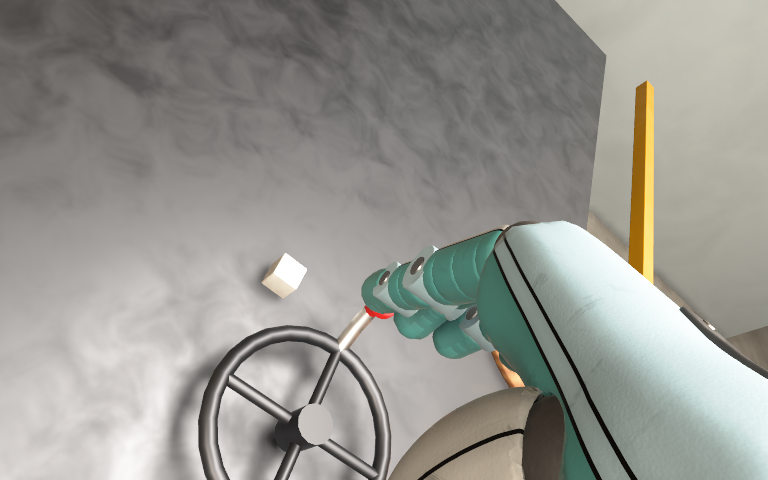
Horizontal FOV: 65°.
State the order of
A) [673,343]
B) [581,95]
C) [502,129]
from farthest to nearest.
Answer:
[581,95]
[502,129]
[673,343]

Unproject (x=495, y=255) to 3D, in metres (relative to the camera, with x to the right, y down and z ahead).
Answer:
(0.025, 0.004, 0.136)

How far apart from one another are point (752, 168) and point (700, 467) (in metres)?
2.992

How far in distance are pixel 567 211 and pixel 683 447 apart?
105.6 cm

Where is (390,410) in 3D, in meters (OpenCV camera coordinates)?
(0.007, 0.188, 0.661)

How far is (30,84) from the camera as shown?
22.37 inches

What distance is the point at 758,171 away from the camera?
102.47 inches

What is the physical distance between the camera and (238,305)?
602mm

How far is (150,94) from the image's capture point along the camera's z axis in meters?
0.646

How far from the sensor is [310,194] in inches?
28.52

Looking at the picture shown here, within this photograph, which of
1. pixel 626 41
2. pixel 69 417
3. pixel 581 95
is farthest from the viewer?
pixel 626 41

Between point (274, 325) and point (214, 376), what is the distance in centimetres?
11.6

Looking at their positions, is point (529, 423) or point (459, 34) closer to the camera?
point (529, 423)

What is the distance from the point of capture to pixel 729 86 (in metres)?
2.395

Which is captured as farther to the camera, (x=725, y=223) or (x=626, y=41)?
(x=725, y=223)

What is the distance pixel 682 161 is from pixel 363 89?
2.266 metres

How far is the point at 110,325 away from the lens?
0.519 m

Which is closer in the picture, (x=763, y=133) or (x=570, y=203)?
(x=570, y=203)

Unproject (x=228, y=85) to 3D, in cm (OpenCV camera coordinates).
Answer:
(-18.6, -18.5, 71.9)

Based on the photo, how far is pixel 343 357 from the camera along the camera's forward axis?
59.8 cm

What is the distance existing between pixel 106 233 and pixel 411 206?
0.405 metres

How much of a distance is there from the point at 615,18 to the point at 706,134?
0.662m

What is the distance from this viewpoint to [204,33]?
73.1 centimetres
